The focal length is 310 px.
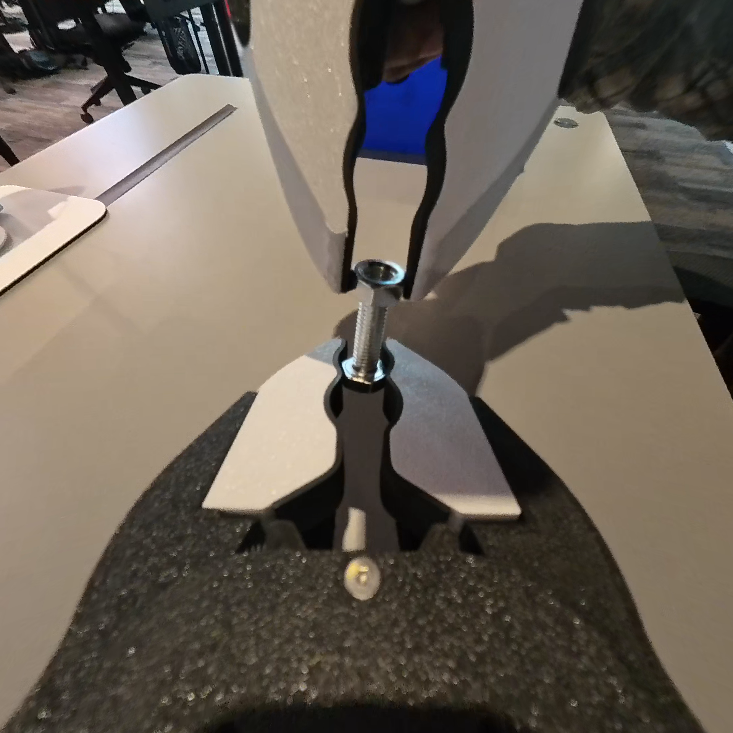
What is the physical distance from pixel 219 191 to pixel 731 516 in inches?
19.94

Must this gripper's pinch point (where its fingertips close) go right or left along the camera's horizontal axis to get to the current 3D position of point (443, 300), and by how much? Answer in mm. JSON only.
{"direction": "right", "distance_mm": 66}

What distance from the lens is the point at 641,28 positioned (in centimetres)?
15.2

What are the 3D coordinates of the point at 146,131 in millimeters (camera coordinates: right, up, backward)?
(-323, 345, -451)

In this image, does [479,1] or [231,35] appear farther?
[231,35]

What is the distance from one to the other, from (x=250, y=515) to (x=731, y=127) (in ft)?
1.174

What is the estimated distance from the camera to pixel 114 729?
0.117 ft

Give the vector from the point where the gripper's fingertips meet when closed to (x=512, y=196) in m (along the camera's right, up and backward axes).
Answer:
(0.169, 0.186, -0.211)

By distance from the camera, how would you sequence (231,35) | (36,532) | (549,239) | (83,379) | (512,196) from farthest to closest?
(231,35), (512,196), (549,239), (83,379), (36,532)

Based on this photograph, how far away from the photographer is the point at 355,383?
0.359 ft

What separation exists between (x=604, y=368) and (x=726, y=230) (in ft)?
7.280

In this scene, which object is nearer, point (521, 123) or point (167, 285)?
point (521, 123)

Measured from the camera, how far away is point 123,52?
326.1cm

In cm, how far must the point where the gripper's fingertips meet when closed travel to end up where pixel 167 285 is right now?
22.4

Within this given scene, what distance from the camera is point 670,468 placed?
0.604 feet

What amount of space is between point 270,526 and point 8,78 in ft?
16.564

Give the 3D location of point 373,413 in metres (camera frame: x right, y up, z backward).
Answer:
(0.005, -0.031, -0.203)

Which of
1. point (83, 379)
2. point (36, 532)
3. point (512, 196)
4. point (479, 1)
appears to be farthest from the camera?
point (512, 196)

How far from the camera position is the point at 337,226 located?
0.078 m

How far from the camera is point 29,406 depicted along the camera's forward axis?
0.205m

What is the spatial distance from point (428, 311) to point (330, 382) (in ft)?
0.575

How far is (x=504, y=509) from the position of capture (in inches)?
2.53

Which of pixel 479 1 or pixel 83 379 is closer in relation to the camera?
pixel 479 1

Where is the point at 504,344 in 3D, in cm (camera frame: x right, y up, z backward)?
(10.5, 1.7, -23.5)

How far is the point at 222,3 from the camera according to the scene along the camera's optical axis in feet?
7.431

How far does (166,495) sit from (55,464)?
19.0cm

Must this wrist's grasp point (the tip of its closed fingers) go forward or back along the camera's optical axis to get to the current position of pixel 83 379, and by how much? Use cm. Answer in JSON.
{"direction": "forward", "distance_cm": 7.3}
